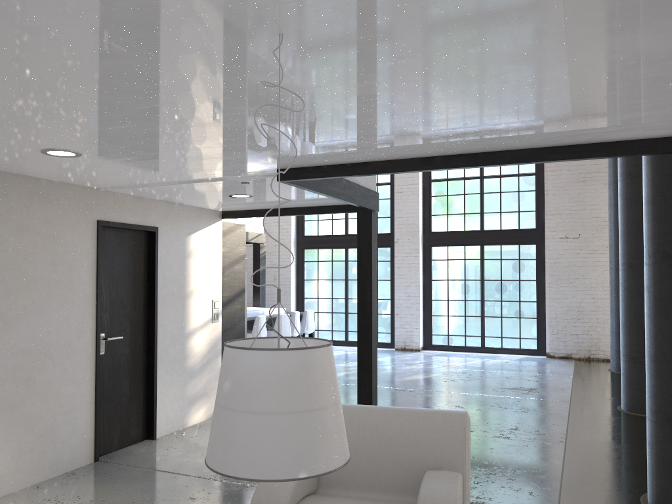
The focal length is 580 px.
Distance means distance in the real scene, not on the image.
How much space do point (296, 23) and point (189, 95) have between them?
0.84 metres

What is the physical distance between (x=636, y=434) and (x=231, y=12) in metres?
5.72

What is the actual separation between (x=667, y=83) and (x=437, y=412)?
6.52ft

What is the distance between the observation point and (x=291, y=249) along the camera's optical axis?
43.9 ft

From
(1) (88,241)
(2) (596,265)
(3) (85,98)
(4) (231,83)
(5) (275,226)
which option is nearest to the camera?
(4) (231,83)

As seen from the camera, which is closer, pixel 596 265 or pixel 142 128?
pixel 142 128

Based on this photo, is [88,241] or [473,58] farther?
[88,241]

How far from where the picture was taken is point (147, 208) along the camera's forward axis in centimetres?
546

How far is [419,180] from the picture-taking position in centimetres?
1222

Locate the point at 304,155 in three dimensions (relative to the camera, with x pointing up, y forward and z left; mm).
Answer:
(649, 3591, 196)

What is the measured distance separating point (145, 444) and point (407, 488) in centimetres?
314

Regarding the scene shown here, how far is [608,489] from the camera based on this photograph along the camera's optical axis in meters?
4.20

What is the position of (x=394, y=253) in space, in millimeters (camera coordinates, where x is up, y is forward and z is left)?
(160, 12670, -1265)

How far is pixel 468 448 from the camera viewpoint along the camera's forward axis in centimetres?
312

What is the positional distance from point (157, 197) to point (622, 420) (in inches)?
210

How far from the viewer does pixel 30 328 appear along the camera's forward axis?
4.30 meters

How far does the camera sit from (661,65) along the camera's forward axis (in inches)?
81.4

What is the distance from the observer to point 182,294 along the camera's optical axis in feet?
19.5

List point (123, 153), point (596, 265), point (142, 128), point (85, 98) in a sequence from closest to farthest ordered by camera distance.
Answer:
point (85, 98), point (142, 128), point (123, 153), point (596, 265)

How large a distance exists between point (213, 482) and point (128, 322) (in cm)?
175

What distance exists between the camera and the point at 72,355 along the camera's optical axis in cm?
465

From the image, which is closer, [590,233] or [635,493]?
[635,493]

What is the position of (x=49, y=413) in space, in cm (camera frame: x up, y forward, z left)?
(-117, 444, 219)
